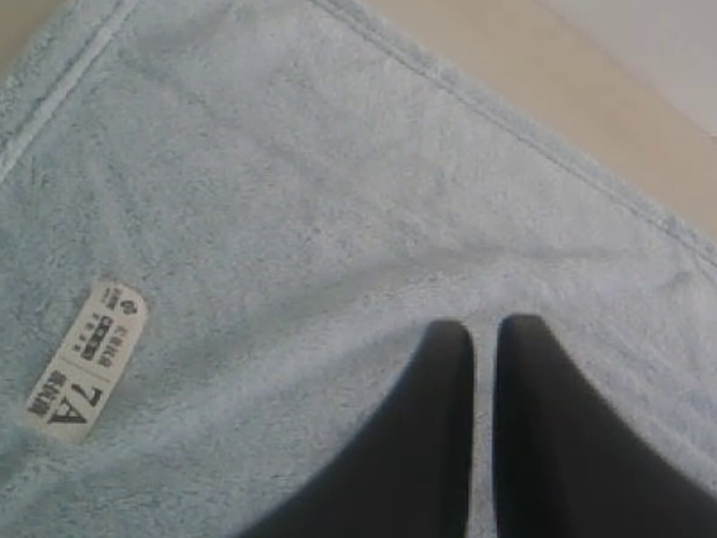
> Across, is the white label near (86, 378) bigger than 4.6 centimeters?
no
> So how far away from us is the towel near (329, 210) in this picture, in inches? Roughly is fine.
16 inches or so.
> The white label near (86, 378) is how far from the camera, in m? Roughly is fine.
0.28 meters, roughly.
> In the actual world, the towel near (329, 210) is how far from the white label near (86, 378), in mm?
~138 millimeters
